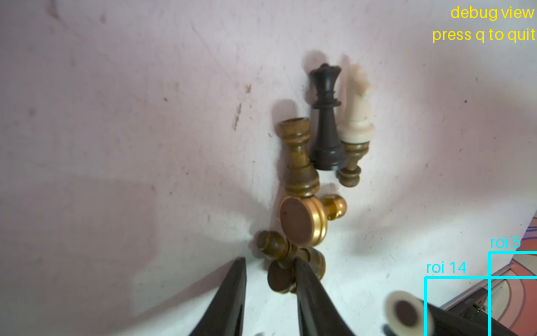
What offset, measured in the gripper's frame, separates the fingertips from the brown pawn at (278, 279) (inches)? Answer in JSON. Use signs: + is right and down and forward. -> {"right_in": 0.2, "down_in": 0.3, "forward_in": 0.0}
